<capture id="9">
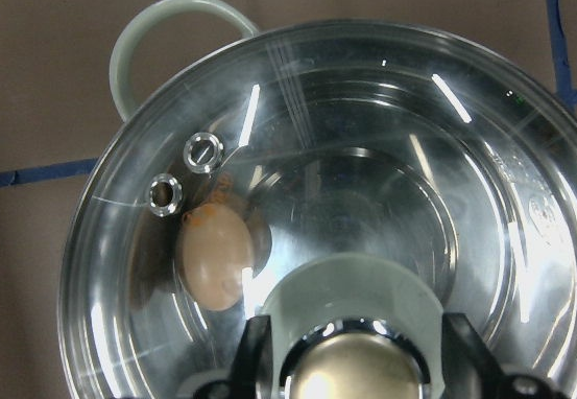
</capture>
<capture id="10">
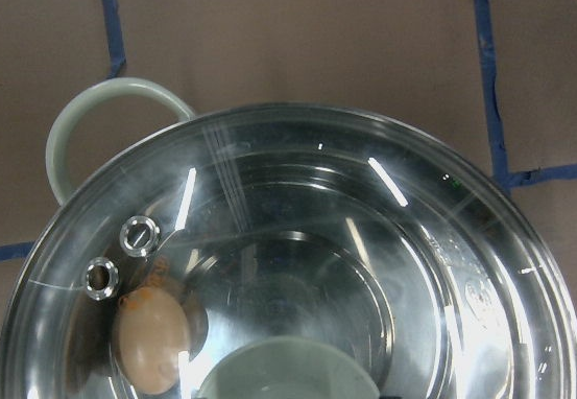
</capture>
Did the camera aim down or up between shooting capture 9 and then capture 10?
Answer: up
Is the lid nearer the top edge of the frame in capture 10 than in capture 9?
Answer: no
